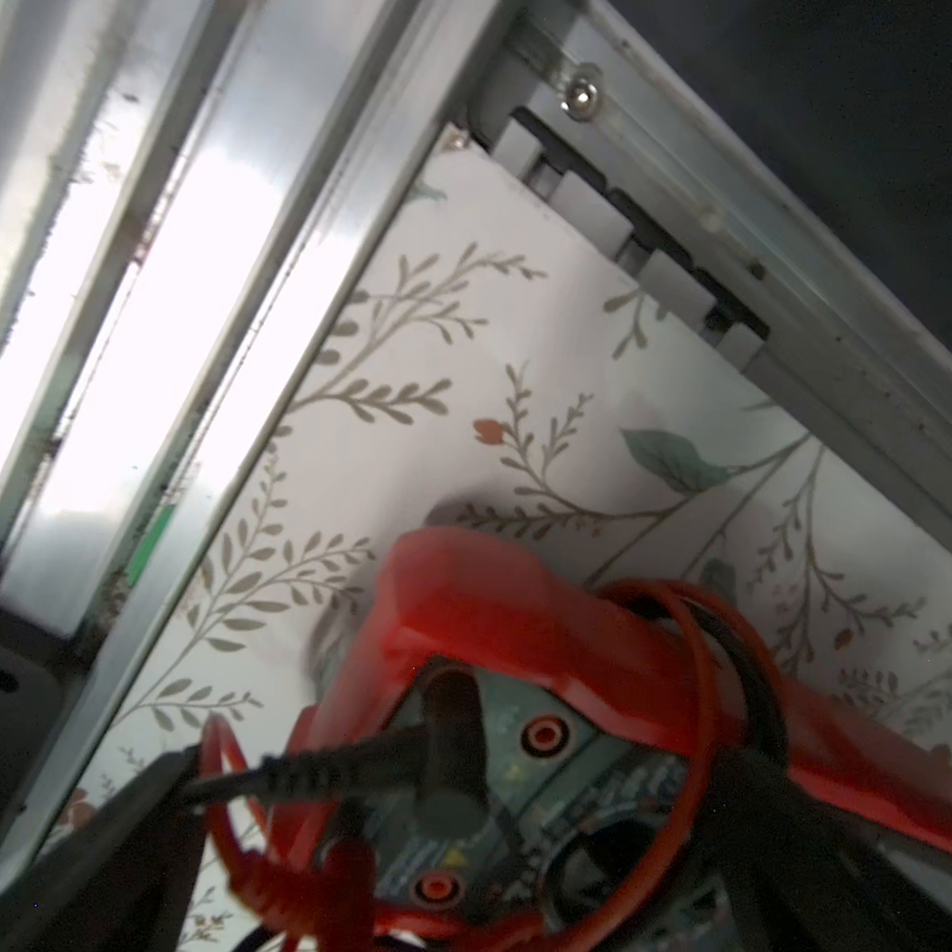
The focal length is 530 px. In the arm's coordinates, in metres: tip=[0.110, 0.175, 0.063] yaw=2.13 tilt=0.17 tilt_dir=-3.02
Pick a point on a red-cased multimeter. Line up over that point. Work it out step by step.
Red-cased multimeter: pixel (581, 672)
Spot straight below the gripper: (436, 606)
Offset right in the image ≈ 0.022 m
Offset up in the image ≈ 0.019 m (measured in the arm's xy plane; from this camera angle, the point appears below the landing spot)
Image right, in the arm's axes = (cos(yaw), sin(yaw)) = (cos(2.13), sin(2.13)) = (-0.531, 0.848)
Image up, in the arm's axes = (-sin(yaw), cos(yaw)) = (-0.848, -0.531)
Move = offset right * image right + offset up * image up = 0.022 * (-0.531, 0.848) + 0.019 * (-0.848, -0.531) = (-0.028, 0.009) m
New position = tip + move = (0.110, 0.175) + (-0.028, 0.009) = (0.082, 0.184) m
Distance to move = sqrt((-0.028)^2 + 0.009^2) = 0.029 m
Lined up before moving (within 0.02 m)? 0.029 >= 0.02, so no
